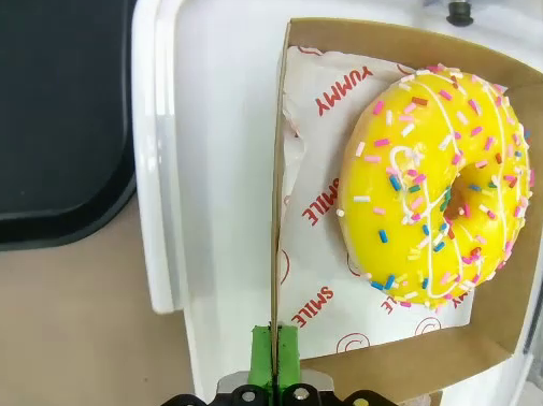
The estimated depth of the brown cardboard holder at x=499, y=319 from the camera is 20.7 centimetres.
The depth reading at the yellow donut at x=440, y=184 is 15.6 centimetres.
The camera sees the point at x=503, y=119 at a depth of 16.3 centimetres.
